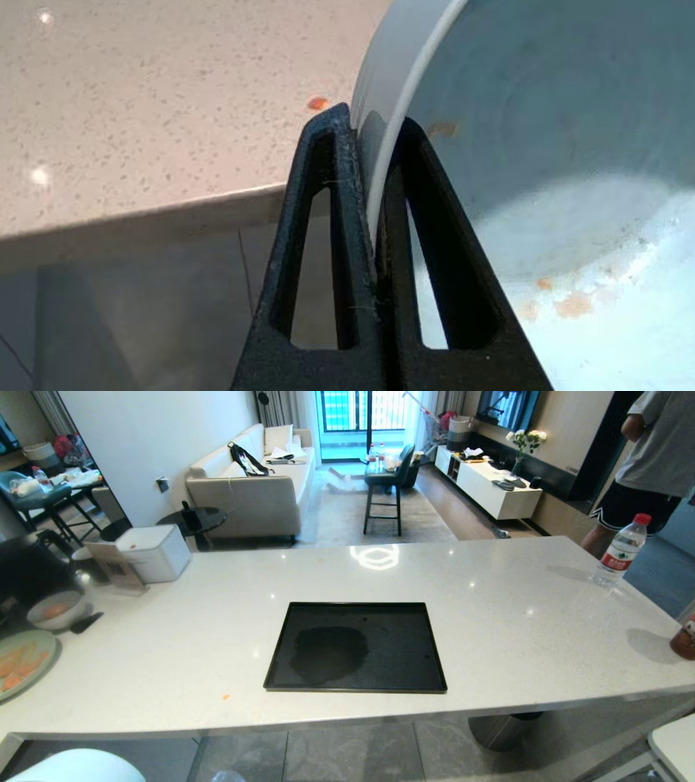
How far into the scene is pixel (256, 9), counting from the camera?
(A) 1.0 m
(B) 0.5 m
B
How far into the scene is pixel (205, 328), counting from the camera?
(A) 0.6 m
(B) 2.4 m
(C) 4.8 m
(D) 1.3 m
D
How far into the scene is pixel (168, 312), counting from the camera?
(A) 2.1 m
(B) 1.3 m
B
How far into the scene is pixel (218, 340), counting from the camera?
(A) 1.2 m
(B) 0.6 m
A
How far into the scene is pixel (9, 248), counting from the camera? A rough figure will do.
0.4 m.
